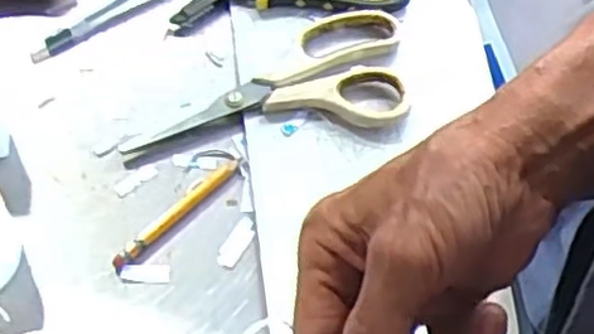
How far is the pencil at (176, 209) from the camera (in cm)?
46.1
